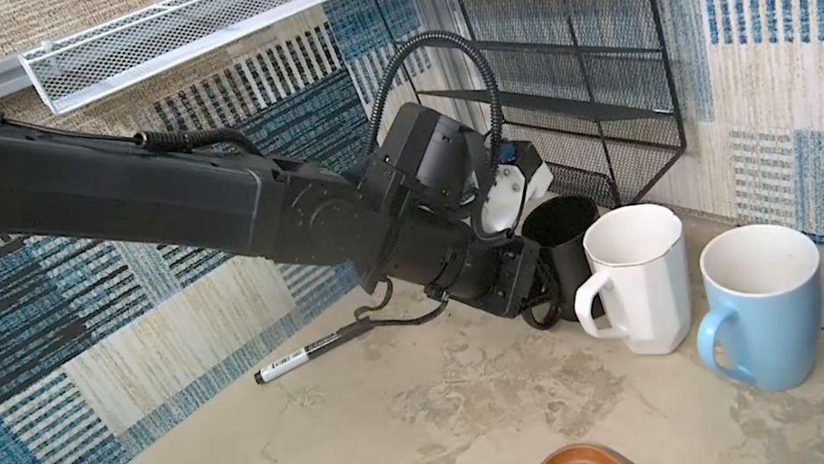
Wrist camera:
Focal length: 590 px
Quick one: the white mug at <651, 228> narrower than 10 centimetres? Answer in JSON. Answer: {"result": true}
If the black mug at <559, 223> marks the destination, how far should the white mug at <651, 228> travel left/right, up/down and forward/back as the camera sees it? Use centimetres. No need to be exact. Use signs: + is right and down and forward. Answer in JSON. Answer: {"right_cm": -7, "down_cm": 0, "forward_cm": 8}
